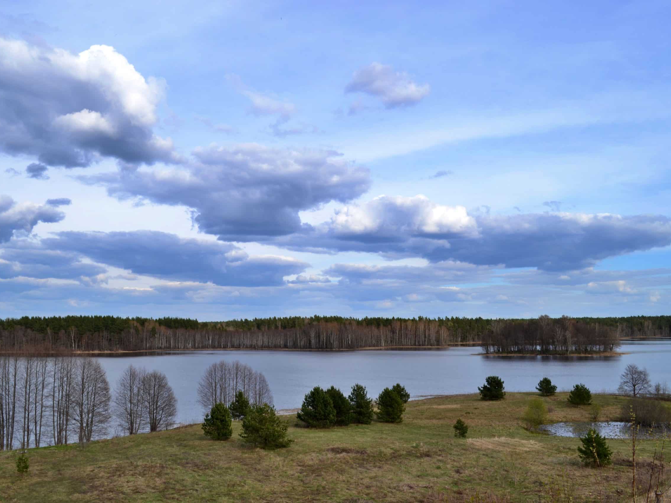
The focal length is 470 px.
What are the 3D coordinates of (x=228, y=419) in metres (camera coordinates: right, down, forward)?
(-6.83, 10.68, 29.86)

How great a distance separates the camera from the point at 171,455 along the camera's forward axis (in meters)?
25.0

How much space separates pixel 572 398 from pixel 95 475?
46623mm

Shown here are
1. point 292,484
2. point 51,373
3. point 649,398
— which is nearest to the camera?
point 292,484

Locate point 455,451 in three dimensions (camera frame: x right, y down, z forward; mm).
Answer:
(6481, 10875, 25871)

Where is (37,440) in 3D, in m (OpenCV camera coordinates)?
(-33.82, 21.52, 52.85)

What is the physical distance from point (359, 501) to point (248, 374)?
54.3 metres

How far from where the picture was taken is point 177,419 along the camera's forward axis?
5748 centimetres

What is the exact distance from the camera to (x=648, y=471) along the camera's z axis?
20.4m

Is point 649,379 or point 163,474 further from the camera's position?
point 649,379

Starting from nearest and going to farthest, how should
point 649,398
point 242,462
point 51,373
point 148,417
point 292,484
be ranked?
point 292,484, point 242,462, point 649,398, point 148,417, point 51,373

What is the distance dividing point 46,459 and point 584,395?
48.6 metres

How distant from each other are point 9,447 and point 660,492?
6537cm

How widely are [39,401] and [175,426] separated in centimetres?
3230

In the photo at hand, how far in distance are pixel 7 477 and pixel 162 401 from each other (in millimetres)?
35568

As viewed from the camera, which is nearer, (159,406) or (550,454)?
(550,454)

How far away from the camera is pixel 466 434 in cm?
3341

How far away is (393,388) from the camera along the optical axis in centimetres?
4135

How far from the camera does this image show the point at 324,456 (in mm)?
24826

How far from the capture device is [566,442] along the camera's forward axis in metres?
30.5

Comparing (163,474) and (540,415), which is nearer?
(163,474)

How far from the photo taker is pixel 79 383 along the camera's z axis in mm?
56808

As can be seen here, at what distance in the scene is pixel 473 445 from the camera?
90.3ft
